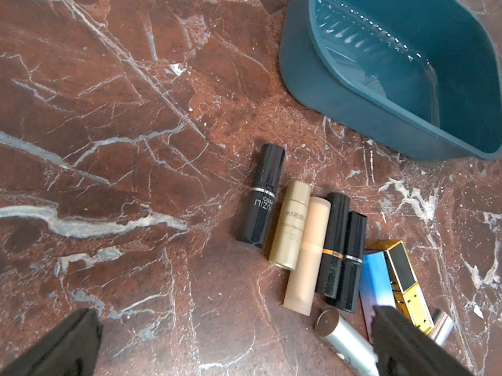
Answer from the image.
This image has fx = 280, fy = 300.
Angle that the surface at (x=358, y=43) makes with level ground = 2 degrees
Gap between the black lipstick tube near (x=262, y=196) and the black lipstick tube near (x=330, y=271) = 2.0 in
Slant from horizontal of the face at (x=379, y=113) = 79 degrees
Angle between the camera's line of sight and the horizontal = 62 degrees
